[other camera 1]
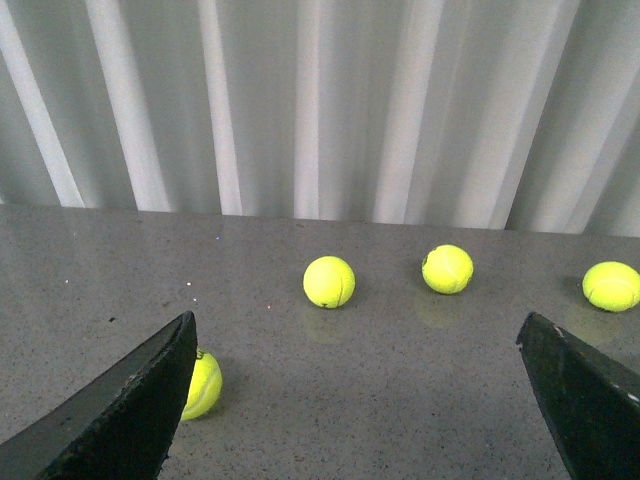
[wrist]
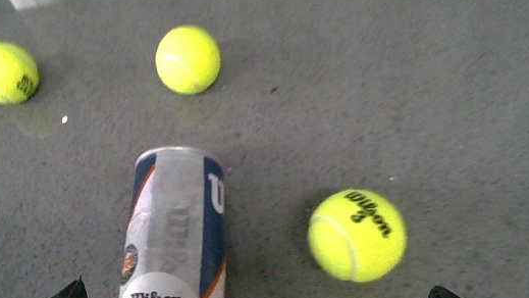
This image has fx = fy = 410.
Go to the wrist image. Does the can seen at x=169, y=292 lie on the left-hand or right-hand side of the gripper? Left.
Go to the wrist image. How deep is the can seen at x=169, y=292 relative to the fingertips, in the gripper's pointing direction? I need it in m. 0.121 metres.
